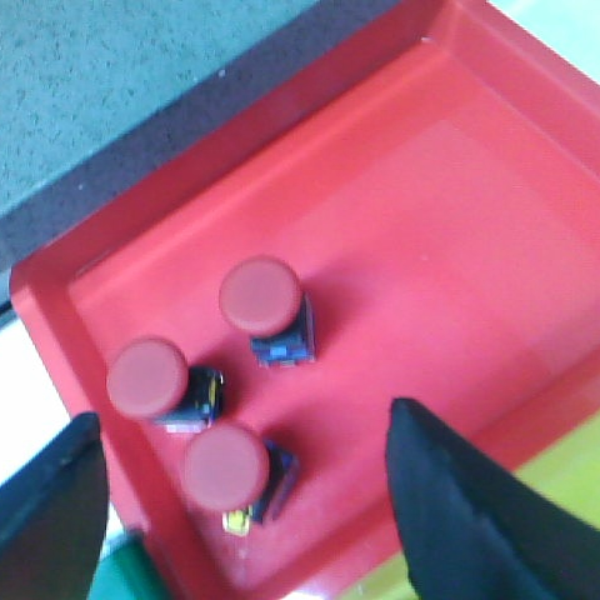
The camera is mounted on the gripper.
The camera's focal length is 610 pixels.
Are the gripper fingertips closer than 14 centimetres to the red tray at pixel x=493, y=225? Format: JSON

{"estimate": false}

